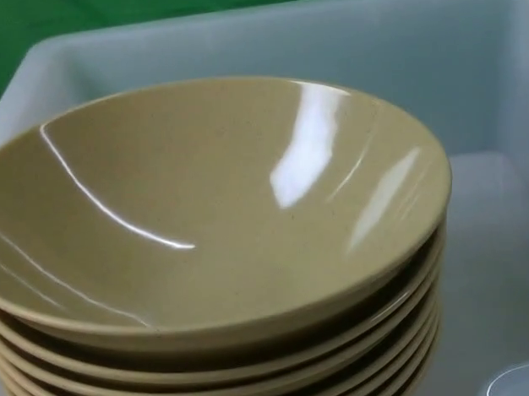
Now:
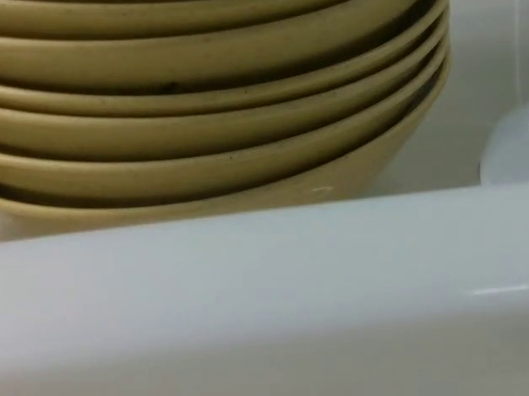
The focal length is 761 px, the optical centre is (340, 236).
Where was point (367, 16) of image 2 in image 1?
[367, 345]
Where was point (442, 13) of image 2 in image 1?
[424, 312]
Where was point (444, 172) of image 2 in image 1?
[435, 374]
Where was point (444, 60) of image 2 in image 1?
[427, 339]
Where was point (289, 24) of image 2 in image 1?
[312, 366]
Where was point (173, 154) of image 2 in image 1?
out of view
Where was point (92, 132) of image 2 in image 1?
out of view
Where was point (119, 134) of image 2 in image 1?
out of view
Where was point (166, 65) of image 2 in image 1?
out of view
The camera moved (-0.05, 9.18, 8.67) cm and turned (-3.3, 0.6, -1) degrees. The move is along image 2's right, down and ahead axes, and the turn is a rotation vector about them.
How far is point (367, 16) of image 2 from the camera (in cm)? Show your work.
In image 1: (367, 345)
Lens distortion: small
Corrected for the turn = (367, 345) rotated by (3.3, -0.6, 1) degrees = (357, 301)
Shift in y = 301 − 16 = 285 px
Pixels from centre = 301 − 236 = 65 px
Depth = (focal length × move down − pixels from centre × move ahead) / shift = (761 × 9.18 − 65 × 8.67) / 285 = (6985.98 − 563.55) / 285 = 6422.43 / 285 = 22.5 cm
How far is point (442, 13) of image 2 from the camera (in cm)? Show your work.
In image 1: (424, 312)
Lens distortion: small
Corrected for the turn = (424, 312) rotated by (3.3, -0.6, 1) degrees = (415, 269)
Shift in y = 269 − 13 = 256 px
Pixels from centre = 269 − 236 = 33 px
Depth = (focal length × move down − pixels from centre × move ahead) / shift = (761 × 9.18 − 33 × 8.67) / 256 = (6985.98 − 286.11) / 256 = 6699.87 / 256 = 26.2 cm
